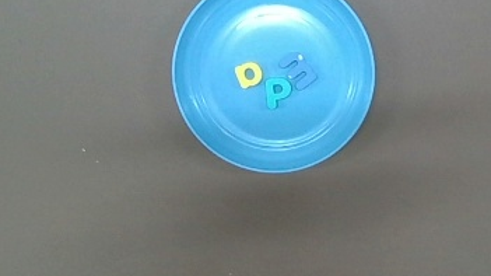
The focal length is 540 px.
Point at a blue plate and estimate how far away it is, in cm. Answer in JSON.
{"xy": [273, 14], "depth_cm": 54.0}
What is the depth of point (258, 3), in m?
0.537
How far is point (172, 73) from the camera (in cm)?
55.2
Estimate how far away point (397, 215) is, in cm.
58.3
